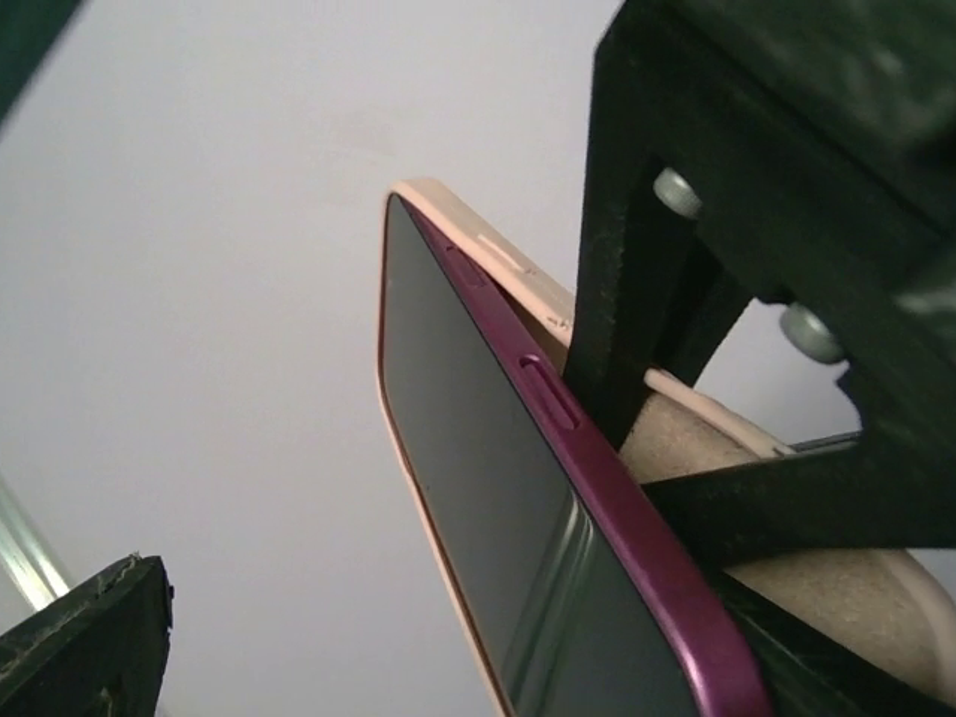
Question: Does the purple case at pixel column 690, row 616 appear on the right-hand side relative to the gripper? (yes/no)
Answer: Yes.

